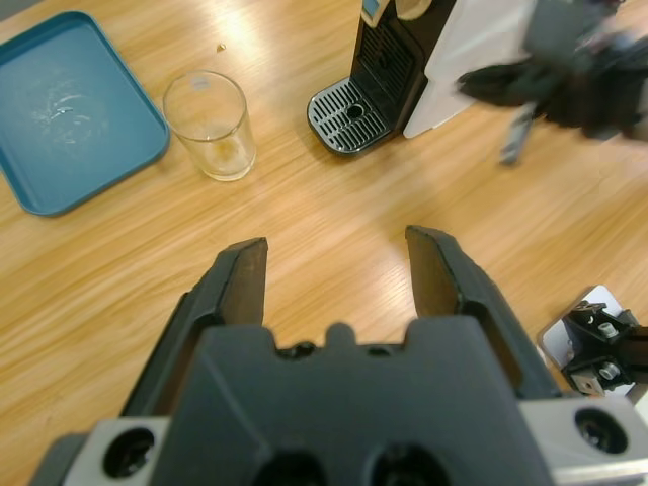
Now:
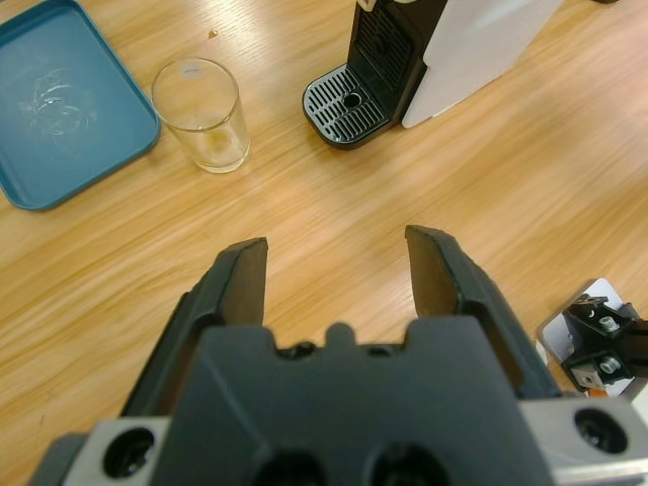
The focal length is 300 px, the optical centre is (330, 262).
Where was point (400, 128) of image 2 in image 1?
[401, 138]
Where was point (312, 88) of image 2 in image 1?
[316, 100]
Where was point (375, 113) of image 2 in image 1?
[377, 124]
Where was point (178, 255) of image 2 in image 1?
[185, 260]
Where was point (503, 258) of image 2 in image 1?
[503, 265]
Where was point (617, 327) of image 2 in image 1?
[616, 333]
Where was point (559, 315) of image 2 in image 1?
[559, 321]
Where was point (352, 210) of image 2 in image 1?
[355, 217]
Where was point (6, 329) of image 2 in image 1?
[15, 331]
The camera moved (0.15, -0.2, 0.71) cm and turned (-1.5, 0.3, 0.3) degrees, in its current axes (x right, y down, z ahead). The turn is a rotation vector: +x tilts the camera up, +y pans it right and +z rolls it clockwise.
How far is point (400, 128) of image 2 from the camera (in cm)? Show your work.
Match in image 1: (401, 138)
Lens distortion: small
Corrected for the turn = (401, 138) rotated by (1.5, -0.3, -0.3) degrees = (399, 128)
Disparity in x = 399 − 400 = -1 px, too small to triangulate
Depth ≈ 35.8 cm
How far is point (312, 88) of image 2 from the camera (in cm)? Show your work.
Match in image 1: (316, 100)
Lens distortion: small
Corrected for the turn = (316, 100) rotated by (1.5, -0.3, -0.3) degrees = (313, 90)
Disparity in y = 90 − 88 = 2 px, too small to triangulate
Depth ≈ 32.8 cm
